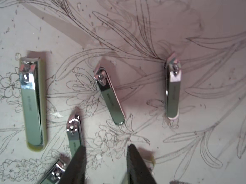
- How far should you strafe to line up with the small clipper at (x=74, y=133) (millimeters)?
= left by 30
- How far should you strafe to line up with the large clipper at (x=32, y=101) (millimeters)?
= left by 66
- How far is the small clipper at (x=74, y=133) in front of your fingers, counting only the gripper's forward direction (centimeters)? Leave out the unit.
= 3
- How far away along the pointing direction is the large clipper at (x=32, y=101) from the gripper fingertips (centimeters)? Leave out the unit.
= 4
